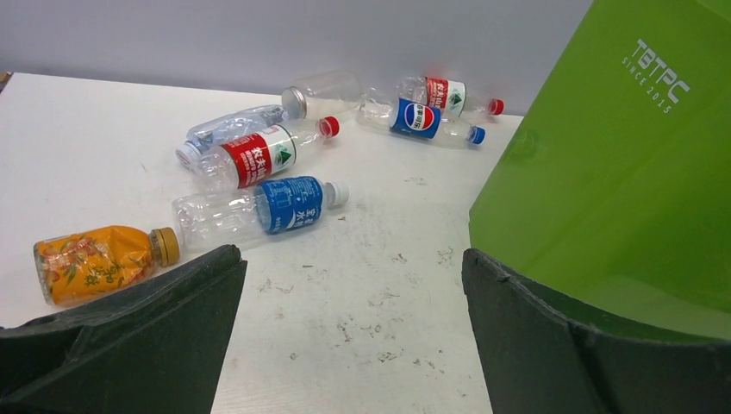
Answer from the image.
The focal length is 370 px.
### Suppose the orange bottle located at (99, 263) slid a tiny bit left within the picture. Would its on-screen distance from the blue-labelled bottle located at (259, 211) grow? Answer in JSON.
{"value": "yes"}

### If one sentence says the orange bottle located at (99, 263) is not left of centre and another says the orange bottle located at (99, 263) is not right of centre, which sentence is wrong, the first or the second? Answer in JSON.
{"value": "the first"}

